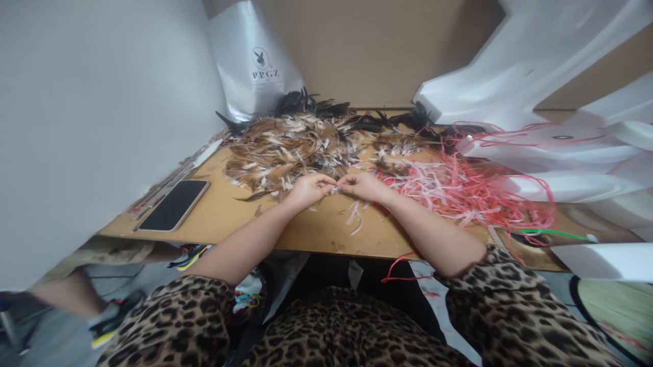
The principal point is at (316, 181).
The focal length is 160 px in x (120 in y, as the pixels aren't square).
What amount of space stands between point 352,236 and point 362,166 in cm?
24.5

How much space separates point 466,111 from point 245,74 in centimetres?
73.7

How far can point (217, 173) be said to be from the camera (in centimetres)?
43.5

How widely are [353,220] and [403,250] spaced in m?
0.106

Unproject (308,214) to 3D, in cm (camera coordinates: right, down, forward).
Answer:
(-1.6, 9.3, 34.2)

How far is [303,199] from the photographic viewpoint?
1.003ft

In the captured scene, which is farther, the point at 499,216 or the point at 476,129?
the point at 476,129

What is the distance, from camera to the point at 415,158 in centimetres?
45.9

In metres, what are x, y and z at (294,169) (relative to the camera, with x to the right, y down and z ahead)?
(-0.052, -0.037, 0.378)

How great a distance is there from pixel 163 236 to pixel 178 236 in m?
0.026

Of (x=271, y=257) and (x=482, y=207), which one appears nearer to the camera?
(x=482, y=207)

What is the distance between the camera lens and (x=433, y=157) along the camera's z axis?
1.511 feet

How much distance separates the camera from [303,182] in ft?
1.017

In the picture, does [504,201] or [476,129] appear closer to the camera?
[504,201]

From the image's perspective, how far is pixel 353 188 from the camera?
0.322m

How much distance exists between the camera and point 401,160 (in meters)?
0.427

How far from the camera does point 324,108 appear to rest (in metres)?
0.613

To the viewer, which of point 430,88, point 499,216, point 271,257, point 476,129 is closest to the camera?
point 499,216

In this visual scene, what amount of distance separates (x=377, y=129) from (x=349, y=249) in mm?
521

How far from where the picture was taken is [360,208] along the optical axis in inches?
13.66

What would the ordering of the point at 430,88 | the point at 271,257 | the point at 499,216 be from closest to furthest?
the point at 499,216 < the point at 430,88 < the point at 271,257

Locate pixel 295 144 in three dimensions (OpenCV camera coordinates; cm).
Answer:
(-5.1, -11.9, 38.7)

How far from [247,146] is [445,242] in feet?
1.495
